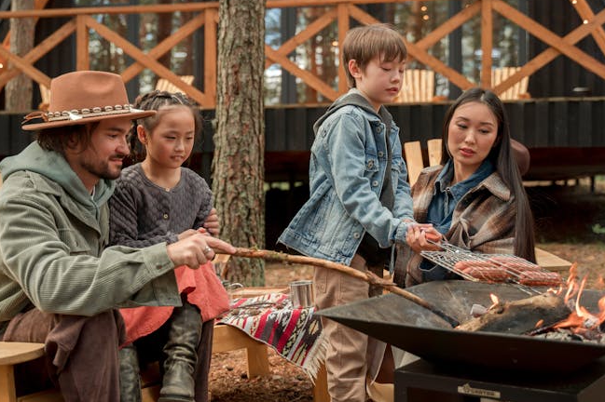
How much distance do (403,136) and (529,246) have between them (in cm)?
504

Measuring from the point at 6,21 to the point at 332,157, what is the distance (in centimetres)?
999

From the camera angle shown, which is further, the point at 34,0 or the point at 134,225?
the point at 34,0

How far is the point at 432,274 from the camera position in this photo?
11.1 feet

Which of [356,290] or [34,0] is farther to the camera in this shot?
[34,0]

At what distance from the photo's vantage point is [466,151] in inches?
138

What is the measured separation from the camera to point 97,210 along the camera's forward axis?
8.94ft

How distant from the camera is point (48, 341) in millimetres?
2344

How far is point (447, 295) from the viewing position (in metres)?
2.93

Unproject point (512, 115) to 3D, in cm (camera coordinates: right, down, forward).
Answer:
(218, -89, 833)

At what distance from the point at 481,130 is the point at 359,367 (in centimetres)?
115

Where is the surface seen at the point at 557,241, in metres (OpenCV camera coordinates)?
(2.87, 0.45, 9.04)

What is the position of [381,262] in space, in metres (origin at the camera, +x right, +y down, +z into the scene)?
(0.34, 0.27, 3.48)

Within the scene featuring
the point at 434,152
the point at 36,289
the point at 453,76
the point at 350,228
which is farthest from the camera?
the point at 453,76

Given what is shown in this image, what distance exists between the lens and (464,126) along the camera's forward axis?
3.50m

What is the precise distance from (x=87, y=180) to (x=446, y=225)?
163 centimetres

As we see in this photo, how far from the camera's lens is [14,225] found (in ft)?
7.88

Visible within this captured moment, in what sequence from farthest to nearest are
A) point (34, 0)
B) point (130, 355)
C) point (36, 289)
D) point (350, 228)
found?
point (34, 0) > point (350, 228) > point (130, 355) > point (36, 289)

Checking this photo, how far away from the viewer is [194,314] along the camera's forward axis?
2.91 m

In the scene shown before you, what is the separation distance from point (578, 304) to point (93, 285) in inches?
57.4

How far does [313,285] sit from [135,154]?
3.27ft

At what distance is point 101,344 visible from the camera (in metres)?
2.39

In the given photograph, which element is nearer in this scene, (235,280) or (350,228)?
(350,228)
